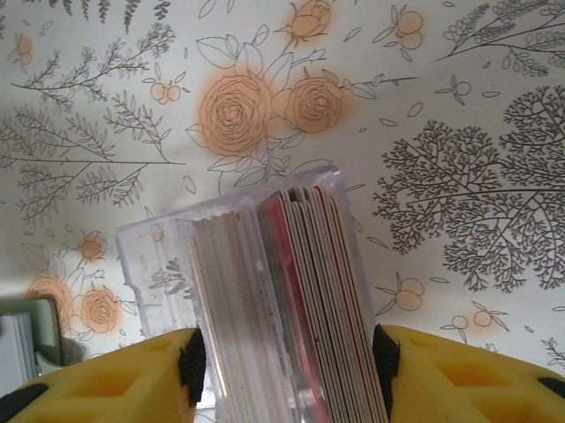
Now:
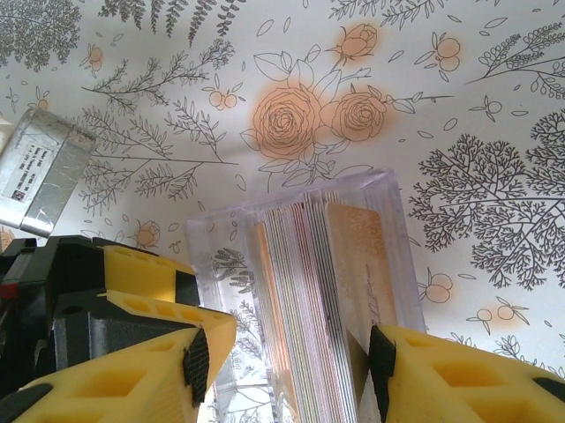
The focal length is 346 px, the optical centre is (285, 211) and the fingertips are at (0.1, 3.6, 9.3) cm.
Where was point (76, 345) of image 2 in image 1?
out of view
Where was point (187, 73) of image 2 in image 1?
[125, 63]
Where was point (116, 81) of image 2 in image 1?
[49, 75]
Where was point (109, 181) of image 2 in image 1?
[48, 188]
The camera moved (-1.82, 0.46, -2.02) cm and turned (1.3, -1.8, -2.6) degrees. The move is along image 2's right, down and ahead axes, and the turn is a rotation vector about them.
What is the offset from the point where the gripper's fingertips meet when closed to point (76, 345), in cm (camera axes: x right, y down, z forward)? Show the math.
Match in image 1: out of view, so can't triangulate
Estimated depth ~ 11.7 cm
Right of the camera = (x - centre x) * depth / focal length = (76 - 285) * 11.7 / 346 = -7.1 cm
Down from the camera = (y - centre y) * depth / focal length = (345 - 211) * 11.7 / 346 = 4.5 cm
From the fingertips = (right, down, depth) - fingertips = (-7.1, 4.5, 11.7) - (0.1, 3.6, 9.3) = (-7.2, 0.9, 2.4) cm
Is that point where the fingertips would close? no
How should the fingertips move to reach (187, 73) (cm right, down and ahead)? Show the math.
Match in image 1: (125, 63)
Lens distortion: small
Corrected for the turn = (125, 63) rotated by (-1.3, 1.8, 2.6) degrees = (146, 67)
Disparity in x = 146 - 187 = -41 px
Pixels from centre = 146 - 285 = -139 px
Depth = (focal length * move right - pixels from centre * move ahead) / disparity = (346 * (-1.82) - (-139) * (-2.02)) / (-41) = (-629.72 - 280.78) / (-41) = -910.5 / (-41) = 22.2 cm
Right of the camera = (x - centre x) * depth / focal length = (187 - 285) * 22.2 / 346 = -6.3 cm
Down from the camera = (y - centre y) * depth / focal length = (73 - 211) * 22.2 / 346 = -8.9 cm
From the fingertips = (right, down, depth) - fingertips = (-6.3, -8.9, 22.2) - (0.1, 3.6, 9.3) = (-6.4, -12.5, 12.9) cm
Is that point where the fingertips would close? no
